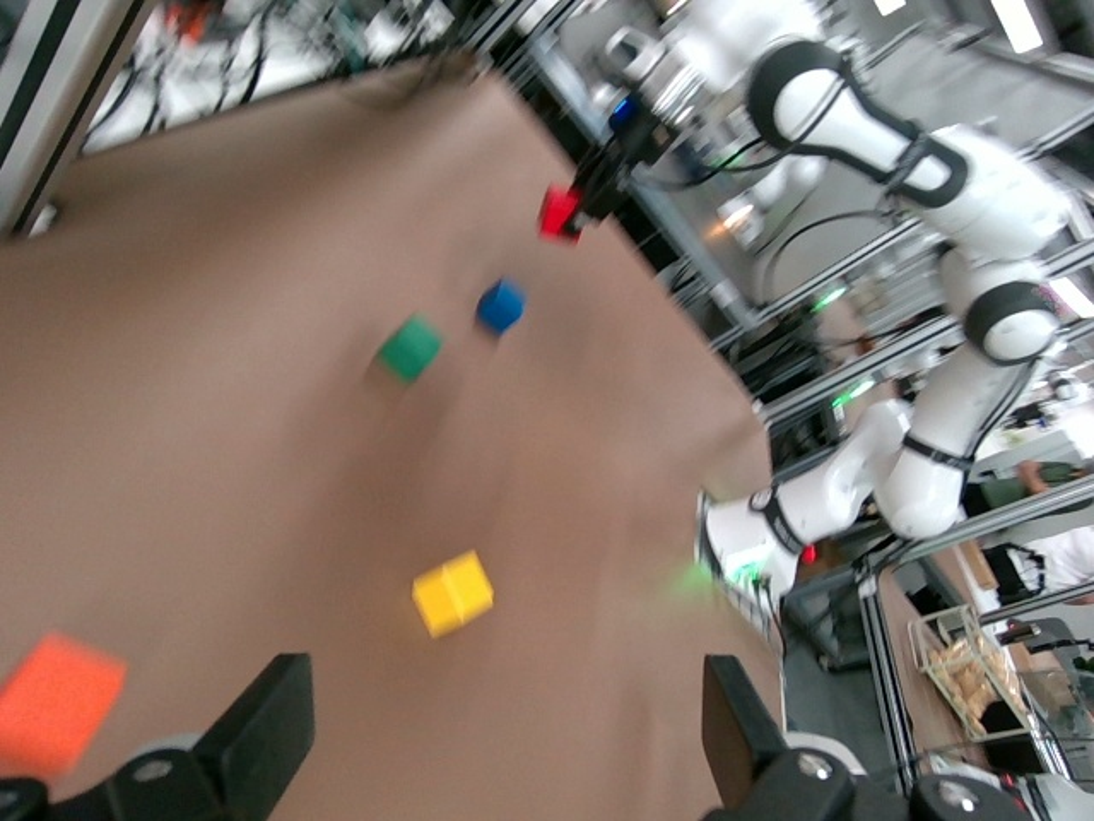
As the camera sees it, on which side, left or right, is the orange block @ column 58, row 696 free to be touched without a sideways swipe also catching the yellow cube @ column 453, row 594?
left
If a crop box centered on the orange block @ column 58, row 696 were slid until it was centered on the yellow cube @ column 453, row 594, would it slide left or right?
right
